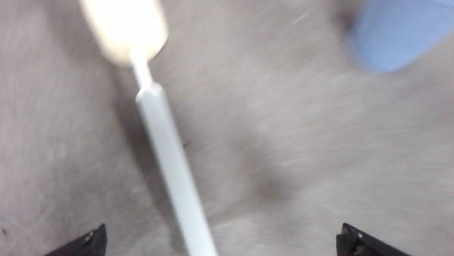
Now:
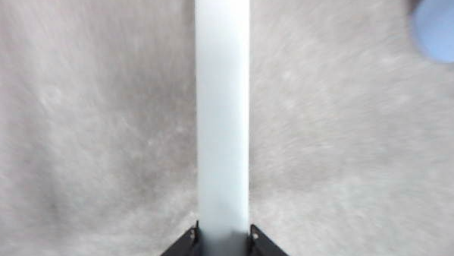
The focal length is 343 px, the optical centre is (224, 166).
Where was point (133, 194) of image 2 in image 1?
[138, 225]
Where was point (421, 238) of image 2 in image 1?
[399, 225]
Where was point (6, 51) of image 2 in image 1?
[14, 120]
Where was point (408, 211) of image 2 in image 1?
[383, 203]
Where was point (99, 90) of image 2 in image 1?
[97, 141]
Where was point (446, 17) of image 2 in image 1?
[379, 34]
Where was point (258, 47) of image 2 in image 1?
[228, 84]
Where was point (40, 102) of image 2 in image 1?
[48, 158]
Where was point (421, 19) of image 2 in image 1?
[361, 40]
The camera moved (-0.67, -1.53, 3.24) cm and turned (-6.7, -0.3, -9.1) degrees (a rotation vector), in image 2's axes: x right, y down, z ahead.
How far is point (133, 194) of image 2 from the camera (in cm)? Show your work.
In image 1: (138, 225)
Lens distortion: small
Without the rotation = (138, 225) rotated by (6.7, 0.3, 9.1) degrees = (136, 170)
Disparity in y = 170 - 194 = -24 px
Pixels from centre = 170 - 166 = 4 px
Depth = (focal length * move down - pixels from centre * move ahead) / disparity = (343 * (-1.53) - 4 * 3.24) / (-24) = (-524.79 - 12.96) / (-24) = -537.75 / (-24) = 22.4 cm
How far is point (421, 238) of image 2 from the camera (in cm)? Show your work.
In image 1: (399, 225)
Lens distortion: small
Without the rotation = (399, 225) rotated by (6.7, 0.3, 9.1) degrees = (390, 211)
Disparity in x = 390 - 421 = -31 px
Pixels from centre = 390 - 224 = 166 px
Depth = (focal length * move right - pixels from centre * move ahead) / disparity = (343 * (-0.67) - 166 * 3.24) / (-31) = (-229.81 - 537.84) / (-31) = -767.65 / (-31) = 24.8 cm
